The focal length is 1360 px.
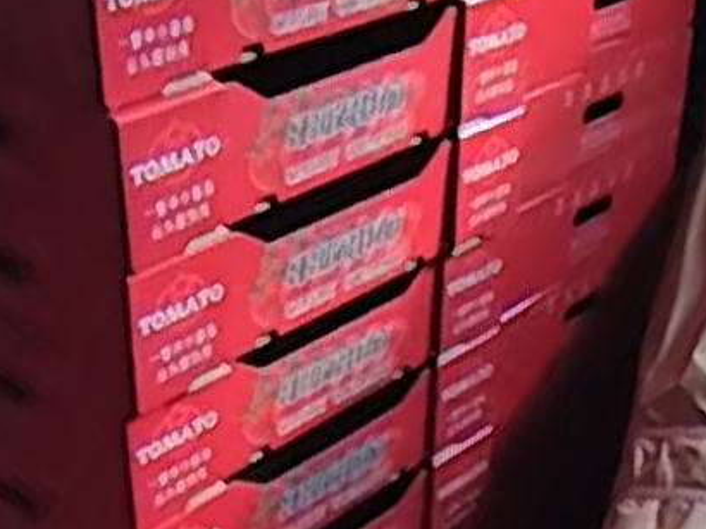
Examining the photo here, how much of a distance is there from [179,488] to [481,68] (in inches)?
14.61

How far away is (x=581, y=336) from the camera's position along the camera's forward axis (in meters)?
1.289

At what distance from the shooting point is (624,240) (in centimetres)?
129.0

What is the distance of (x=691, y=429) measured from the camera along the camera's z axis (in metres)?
1.133

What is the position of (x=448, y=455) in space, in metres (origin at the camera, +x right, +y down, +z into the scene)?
(0.082, 0.164, 1.162)

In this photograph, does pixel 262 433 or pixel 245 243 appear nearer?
pixel 245 243

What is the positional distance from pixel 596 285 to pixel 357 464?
0.334 metres

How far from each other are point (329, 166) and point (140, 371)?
191 millimetres

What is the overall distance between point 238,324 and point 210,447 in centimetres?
9.3

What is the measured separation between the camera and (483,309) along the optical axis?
1123 millimetres

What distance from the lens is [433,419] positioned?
3.701 ft

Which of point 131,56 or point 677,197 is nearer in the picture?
point 131,56

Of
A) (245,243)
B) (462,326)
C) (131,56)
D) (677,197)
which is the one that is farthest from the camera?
(677,197)

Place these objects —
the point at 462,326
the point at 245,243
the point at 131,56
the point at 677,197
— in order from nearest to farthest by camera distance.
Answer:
the point at 131,56, the point at 245,243, the point at 462,326, the point at 677,197

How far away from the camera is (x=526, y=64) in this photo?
1.042 metres

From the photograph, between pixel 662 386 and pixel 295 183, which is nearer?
pixel 295 183

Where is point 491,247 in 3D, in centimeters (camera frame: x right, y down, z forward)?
(11.2, -1.4, 109.4)

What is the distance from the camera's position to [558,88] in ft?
3.627

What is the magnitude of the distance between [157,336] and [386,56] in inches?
9.85

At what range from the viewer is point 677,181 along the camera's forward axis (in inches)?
51.93

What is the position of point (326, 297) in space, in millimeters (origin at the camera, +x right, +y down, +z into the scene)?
(-19, 23, 959)

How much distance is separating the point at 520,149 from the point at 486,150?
65mm

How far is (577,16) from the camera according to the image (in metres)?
1.096
